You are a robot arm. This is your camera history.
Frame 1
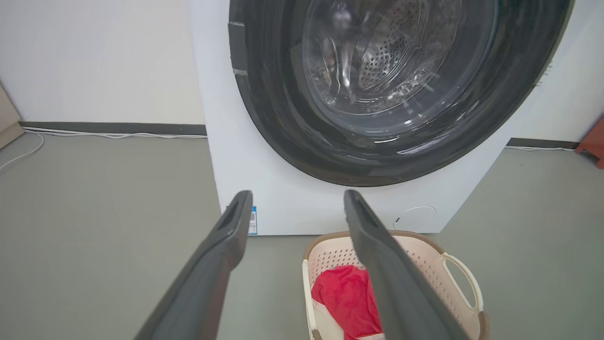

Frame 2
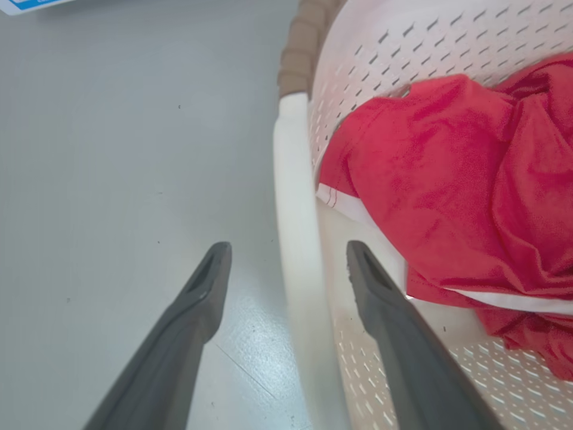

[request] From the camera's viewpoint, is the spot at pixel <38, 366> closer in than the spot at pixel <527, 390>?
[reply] no
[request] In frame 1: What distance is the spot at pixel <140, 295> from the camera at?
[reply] around 53.0 cm
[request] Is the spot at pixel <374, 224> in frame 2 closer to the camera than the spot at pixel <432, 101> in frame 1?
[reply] yes
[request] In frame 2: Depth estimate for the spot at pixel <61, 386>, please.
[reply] around 24.2 cm
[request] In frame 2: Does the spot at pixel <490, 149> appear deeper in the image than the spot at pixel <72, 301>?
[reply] no
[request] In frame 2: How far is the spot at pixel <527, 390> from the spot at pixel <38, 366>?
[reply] around 36.6 cm
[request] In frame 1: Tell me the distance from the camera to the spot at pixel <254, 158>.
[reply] around 48.8 cm
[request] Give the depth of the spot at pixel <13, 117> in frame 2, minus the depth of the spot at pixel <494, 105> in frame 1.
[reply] -17.5 cm
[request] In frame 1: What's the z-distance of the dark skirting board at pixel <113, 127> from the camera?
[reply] around 104.3 cm
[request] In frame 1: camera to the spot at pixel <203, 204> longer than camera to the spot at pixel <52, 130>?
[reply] no
